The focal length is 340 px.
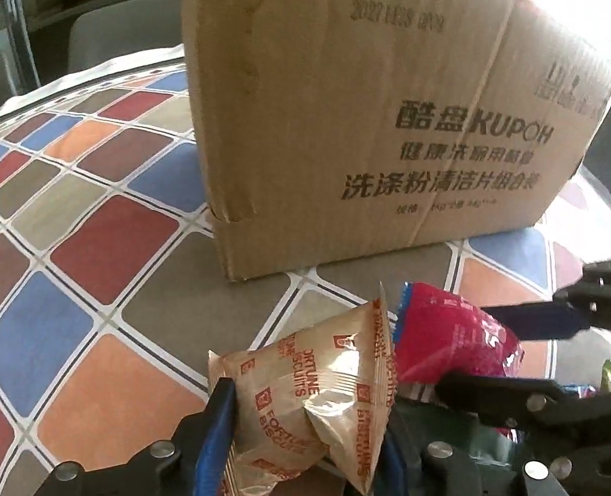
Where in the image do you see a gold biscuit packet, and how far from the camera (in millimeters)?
(309,405), 83 millimeters

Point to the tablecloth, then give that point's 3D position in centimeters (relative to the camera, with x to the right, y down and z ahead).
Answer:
(30, 323), at (-15.2, 3.4, 13.7)

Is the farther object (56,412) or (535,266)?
(535,266)

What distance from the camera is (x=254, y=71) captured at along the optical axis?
0.277 ft

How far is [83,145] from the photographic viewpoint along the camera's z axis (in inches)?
9.96

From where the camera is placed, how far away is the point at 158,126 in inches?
10.68

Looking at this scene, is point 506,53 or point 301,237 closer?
point 506,53

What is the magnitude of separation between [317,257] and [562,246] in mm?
208

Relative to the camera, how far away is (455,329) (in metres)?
0.12

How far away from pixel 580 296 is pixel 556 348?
66 mm

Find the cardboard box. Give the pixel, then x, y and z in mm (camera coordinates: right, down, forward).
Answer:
[386,121], at (28, -45, 111)

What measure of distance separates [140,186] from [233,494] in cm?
19.8

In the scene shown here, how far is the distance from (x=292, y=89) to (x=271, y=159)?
0.03m

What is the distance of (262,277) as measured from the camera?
0.17m

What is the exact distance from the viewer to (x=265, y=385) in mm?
94

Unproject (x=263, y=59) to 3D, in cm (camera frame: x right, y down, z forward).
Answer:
(-1.1, -5.3, 8.2)

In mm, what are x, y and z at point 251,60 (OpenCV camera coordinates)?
(-14, -52, 82)

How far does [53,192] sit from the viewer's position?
208 mm

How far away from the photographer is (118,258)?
16.9cm

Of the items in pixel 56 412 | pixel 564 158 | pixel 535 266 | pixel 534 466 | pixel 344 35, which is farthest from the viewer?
pixel 535 266
